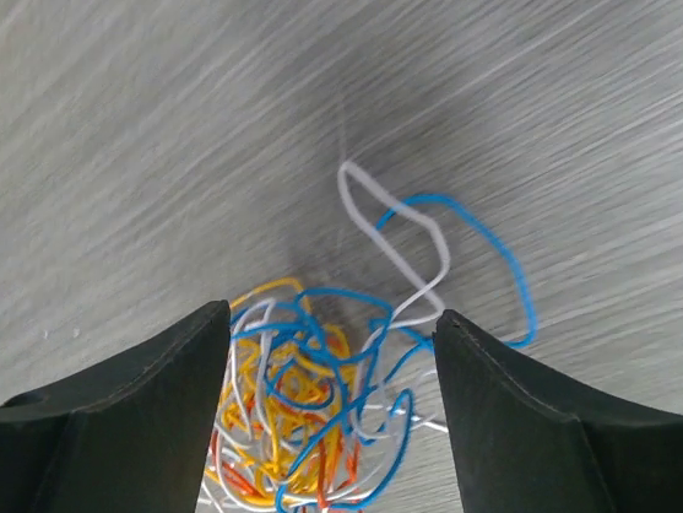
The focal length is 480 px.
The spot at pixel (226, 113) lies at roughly 19 centimetres from the camera.
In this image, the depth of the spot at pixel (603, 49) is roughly 15 centimetres.
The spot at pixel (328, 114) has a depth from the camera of 18 centimetres.
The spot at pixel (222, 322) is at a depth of 14 centimetres.
